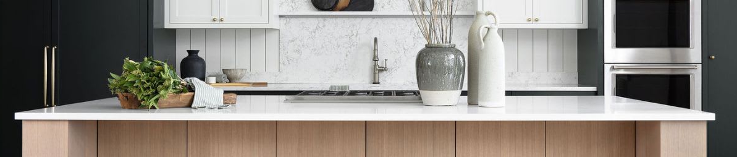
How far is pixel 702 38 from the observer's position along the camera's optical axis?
3533 millimetres

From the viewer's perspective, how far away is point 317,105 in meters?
1.79

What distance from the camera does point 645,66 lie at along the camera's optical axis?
11.7 ft

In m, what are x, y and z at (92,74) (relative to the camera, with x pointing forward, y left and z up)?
(3.56, 1.62, 0.02)

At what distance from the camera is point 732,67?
11.6ft

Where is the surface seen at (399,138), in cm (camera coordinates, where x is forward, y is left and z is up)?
(184, -9, -18)

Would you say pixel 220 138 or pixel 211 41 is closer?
pixel 220 138

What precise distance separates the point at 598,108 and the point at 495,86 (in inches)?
11.8

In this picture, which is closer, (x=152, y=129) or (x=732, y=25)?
(x=152, y=129)

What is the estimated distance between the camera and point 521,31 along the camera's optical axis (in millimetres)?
4153

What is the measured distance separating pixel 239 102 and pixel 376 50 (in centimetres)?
213

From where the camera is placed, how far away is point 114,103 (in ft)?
6.37

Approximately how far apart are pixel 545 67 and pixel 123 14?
2.76m

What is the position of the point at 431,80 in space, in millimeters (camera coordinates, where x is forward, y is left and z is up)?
(1783, -187, -5)

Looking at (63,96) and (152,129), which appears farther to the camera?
(63,96)

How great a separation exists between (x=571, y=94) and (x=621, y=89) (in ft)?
0.99

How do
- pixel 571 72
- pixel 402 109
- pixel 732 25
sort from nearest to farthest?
pixel 402 109
pixel 732 25
pixel 571 72

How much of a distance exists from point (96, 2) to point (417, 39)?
2.04 meters

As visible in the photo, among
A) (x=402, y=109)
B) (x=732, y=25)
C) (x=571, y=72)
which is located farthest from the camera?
(x=571, y=72)

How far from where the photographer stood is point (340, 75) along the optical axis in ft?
13.8

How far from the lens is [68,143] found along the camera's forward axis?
1589 mm

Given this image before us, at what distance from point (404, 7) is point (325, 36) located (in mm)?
585

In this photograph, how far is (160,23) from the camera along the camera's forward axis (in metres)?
3.72
